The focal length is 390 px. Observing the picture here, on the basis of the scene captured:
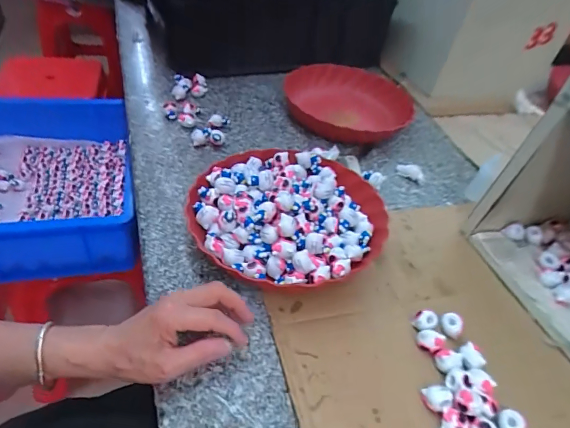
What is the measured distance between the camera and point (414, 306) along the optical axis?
462mm

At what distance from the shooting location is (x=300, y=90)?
77.6 cm

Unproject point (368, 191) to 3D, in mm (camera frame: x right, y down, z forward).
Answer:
(113, -31, 534)

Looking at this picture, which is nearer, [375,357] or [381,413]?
[381,413]

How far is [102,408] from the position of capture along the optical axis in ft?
1.465

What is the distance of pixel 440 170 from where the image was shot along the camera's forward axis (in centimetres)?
66.8

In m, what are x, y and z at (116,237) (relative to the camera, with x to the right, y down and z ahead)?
(-0.288, 0.040, 0.674)

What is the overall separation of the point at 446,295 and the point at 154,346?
1.116 ft

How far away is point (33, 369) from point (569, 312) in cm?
57.4

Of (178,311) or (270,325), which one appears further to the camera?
(270,325)

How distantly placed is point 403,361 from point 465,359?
59mm

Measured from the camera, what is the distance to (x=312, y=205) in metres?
0.484

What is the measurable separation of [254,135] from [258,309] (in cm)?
35.1

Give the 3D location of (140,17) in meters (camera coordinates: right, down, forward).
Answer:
(-0.422, -0.573, 1.150)

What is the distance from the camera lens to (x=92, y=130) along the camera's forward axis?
973 mm

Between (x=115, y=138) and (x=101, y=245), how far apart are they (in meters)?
0.376

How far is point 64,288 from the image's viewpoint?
0.837m

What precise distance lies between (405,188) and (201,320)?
1.301 feet

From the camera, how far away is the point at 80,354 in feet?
1.122

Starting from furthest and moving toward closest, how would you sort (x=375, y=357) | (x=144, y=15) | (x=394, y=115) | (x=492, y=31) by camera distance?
1. (x=144, y=15)
2. (x=394, y=115)
3. (x=492, y=31)
4. (x=375, y=357)

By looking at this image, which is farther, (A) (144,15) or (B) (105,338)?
(A) (144,15)

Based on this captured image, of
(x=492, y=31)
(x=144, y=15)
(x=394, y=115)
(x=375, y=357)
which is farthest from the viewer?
(x=144, y=15)

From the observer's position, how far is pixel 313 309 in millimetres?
437
